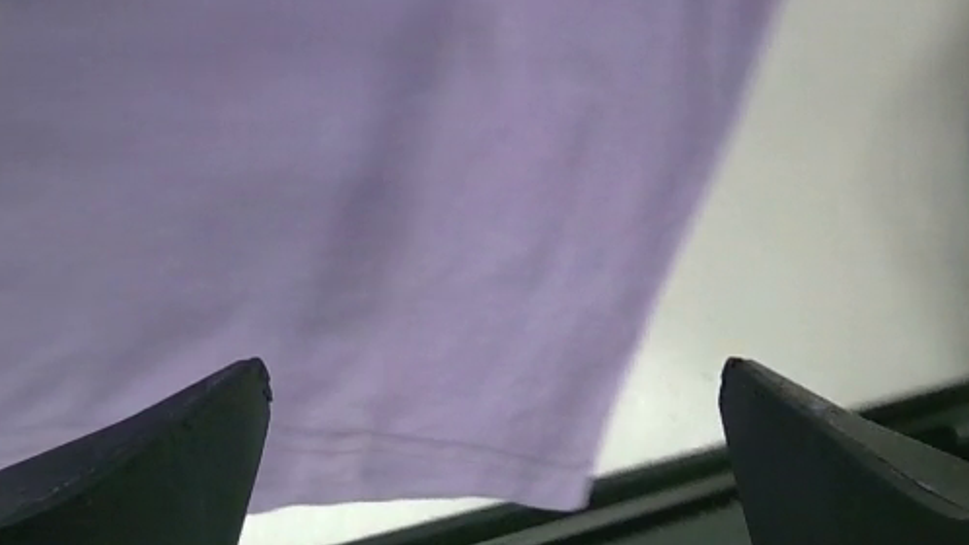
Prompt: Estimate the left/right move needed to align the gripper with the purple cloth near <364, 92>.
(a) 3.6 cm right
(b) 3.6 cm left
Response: (b) 3.6 cm left

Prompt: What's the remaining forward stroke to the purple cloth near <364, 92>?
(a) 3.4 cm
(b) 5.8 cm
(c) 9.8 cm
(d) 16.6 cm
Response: (c) 9.8 cm

